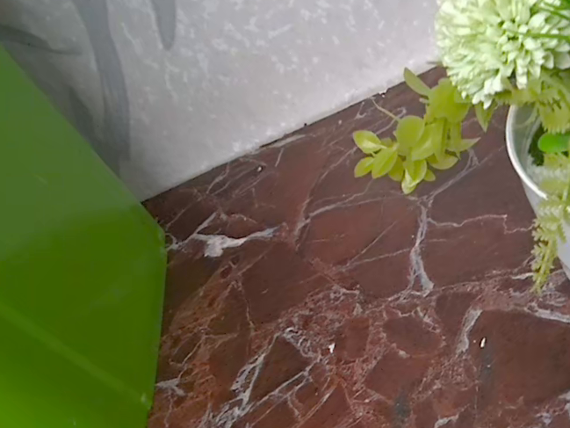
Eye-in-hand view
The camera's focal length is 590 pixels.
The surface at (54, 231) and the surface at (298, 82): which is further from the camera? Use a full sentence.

Ranking the surface at (54, 231) and the surface at (298, 82) by depth, the farther comes out as the surface at (298, 82).

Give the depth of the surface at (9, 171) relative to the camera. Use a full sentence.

The range from the camera to the surface at (9, 171) is 16.3 inches.

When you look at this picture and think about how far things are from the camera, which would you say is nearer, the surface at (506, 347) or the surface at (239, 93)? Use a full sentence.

The nearer to the camera, of the surface at (506, 347) and the surface at (239, 93), is the surface at (506, 347).

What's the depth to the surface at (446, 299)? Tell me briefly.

The scene depth at the surface at (446, 299) is 14.0 inches.

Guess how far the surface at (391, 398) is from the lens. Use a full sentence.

Looking through the camera, the surface at (391, 398) is about 13.0 inches away.

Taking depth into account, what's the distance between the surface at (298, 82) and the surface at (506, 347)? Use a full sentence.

From the surface at (298, 82) to the surface at (506, 347) it is 13.5 inches.

